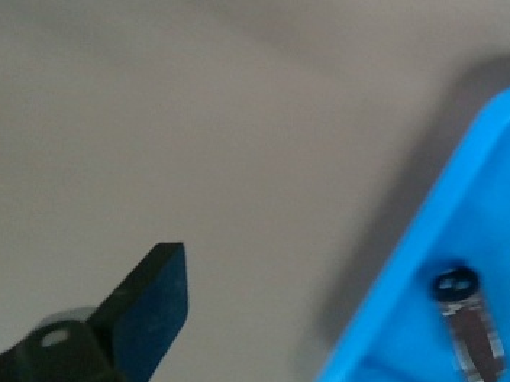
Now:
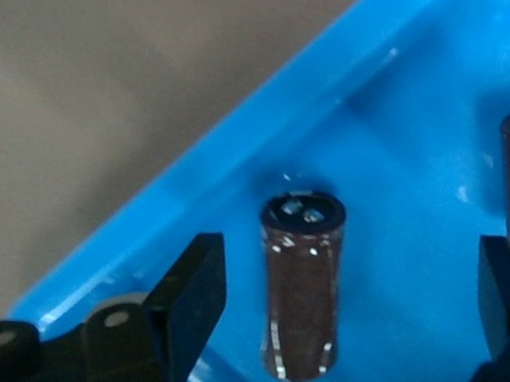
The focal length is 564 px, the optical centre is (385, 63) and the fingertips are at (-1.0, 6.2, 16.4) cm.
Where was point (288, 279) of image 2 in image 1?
[463, 328]
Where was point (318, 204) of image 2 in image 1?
[462, 276]
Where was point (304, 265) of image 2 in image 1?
[468, 318]
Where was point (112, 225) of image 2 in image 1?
[350, 332]
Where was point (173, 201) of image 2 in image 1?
[381, 304]
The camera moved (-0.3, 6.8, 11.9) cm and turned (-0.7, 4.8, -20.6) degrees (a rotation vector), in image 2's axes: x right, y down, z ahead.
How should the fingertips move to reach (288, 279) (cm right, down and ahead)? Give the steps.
In image 1: (463, 328)
Lens distortion: too large to triangulate
Depth by eye ≈ 18.3 cm
Right of the camera = (x − centre x) × depth / focal length = (288 − 385) × 18.3 / 564 = -3.1 cm
Down from the camera = (y − centre y) × depth / focal length = (279 − 63) × 18.3 / 564 = 7.0 cm
From the fingertips = (right, down, depth) − fingertips = (-3.1, 7.0, 18.3) − (-1.0, 6.2, 16.4) = (-2.1, 0.8, 1.9) cm
Between the fingers? no
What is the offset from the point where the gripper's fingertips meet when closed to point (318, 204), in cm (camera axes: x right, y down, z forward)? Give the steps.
In image 1: (462, 276)
Lens distortion: small
Without the rotation = (462, 276) rotated by (0.7, -4.8, 20.6) degrees = (337, 273)
Disparity in y = 273 − 204 = 69 px
Pixels from centre = 273 − 63 = 210 px
Depth = (focal length × move down − pixels from centre × move ahead) / disparity = (564 × 6.8 − 210 × 11.9) / 69 = (3835.2 − 2499) / 69 = 1336.2 / 69 = 19.4 cm
Right of the camera = (x − centre x) × depth / focal length = (318 − 385) × 19.4 / 564 = -2.3 cm
Down from the camera = (y − centre y) × depth / focal length = (204 − 63) × 19.4 / 564 = 4.8 cm
From the fingertips = (right, down, depth) − fingertips = (-2.3, 4.8, 19.4) − (-1.0, 6.2, 16.4) = (-1.3, -1.4, 3.0) cm
Between the fingers? no
